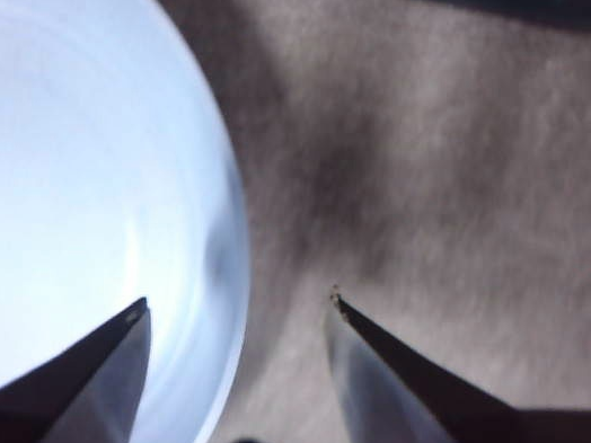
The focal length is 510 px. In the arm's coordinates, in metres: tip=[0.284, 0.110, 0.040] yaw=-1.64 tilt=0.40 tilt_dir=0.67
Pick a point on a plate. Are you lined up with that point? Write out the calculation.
Plate: at (55, 180)
Where the gripper would land: (251, 325)
Offset right in the picture ≈ -0.070 m
Offset up in the picture ≈ 0.035 m
Picture right, in the arm's axes = (cos(yaw), sin(yaw)) = (cos(-1.64), sin(-1.64)) = (-0.069, -0.998)
Picture up, in the arm's axes = (-sin(yaw), cos(yaw)) = (0.998, -0.069)
Move = offset right * picture right + offset up * picture up = -0.070 * (-0.069, -0.998) + 0.035 * (0.998, -0.069) = (0.040, 0.067) m
Target = tip + move = (0.284, 0.110) + (0.040, 0.067) = (0.324, 0.177) m
Length of the move = sqrt(0.040^2 + 0.067^2) = 0.078 m
Lined up (within 0.02 m)? 0.078 >= 0.02, so no
